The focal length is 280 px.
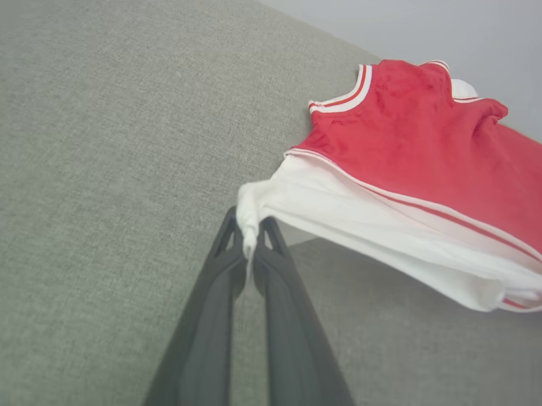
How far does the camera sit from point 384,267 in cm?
19.1

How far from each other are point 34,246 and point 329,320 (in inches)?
6.44

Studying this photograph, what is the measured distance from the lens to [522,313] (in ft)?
0.696

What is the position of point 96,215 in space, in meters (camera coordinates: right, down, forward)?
(-0.097, 0.007, 0.148)

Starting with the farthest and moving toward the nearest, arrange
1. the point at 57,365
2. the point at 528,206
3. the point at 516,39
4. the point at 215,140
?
the point at 516,39 → the point at 528,206 → the point at 215,140 → the point at 57,365

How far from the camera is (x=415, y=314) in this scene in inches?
7.21

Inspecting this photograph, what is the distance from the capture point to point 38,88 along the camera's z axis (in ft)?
0.578

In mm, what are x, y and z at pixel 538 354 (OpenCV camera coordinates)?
(197, 112, 202)

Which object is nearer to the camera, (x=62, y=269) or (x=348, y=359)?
(x=62, y=269)

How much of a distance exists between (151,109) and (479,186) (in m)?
0.295

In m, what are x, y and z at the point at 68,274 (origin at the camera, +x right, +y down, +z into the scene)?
(-0.101, 0.036, 0.132)

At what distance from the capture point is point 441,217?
222mm

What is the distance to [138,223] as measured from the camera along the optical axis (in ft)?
0.501

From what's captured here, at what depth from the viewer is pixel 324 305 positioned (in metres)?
0.167

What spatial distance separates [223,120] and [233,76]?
60mm

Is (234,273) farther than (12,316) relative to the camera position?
No

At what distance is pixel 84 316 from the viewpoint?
126 mm

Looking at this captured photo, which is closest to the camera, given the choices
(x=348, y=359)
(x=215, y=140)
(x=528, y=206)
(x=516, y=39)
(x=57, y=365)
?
(x=57, y=365)

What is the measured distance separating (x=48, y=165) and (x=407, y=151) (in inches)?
10.61

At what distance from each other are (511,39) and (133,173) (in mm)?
705

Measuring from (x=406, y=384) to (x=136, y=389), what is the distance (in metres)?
0.145

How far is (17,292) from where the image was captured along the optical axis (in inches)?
4.78

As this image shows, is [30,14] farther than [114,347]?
Yes
